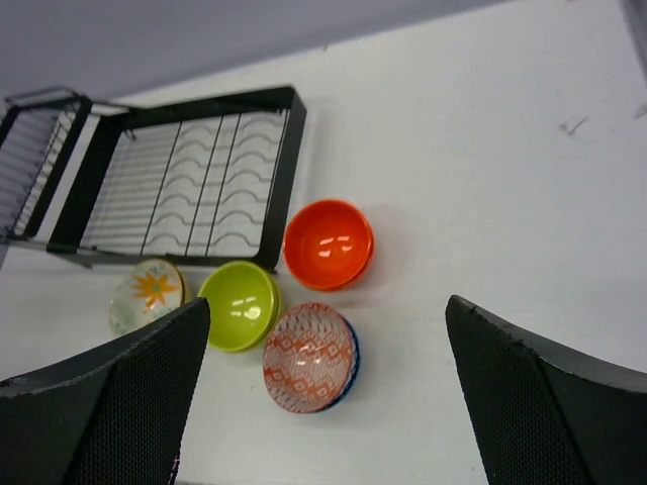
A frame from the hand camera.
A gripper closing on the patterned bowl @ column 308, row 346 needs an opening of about 10.6 centimeters.
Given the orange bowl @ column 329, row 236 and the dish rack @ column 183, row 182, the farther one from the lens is the dish rack.
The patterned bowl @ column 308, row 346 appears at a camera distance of 47.5 centimeters.
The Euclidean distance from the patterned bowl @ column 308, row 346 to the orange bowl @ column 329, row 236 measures 14.0 centimeters.
